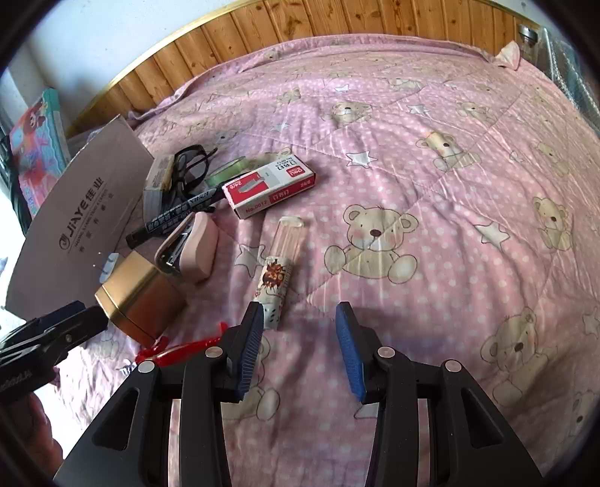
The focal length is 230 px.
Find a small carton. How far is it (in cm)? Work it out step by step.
Location: (276, 181)
Opposite edges: (229, 204), (306, 166)
Size in the image = sqrt((306 - 229)^2 + (204 - 166)^2) = 86 px
True size: about 7.3 cm
Depth = focal length * true size / size in the image = 230 * 7.3 / 86 = 19.5 cm
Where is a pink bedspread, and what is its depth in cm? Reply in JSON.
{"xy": [450, 214], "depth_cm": 14.0}
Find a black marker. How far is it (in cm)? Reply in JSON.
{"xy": [165, 222], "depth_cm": 19.8}
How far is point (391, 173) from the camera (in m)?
0.174
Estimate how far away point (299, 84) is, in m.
0.335
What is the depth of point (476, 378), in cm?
8.5
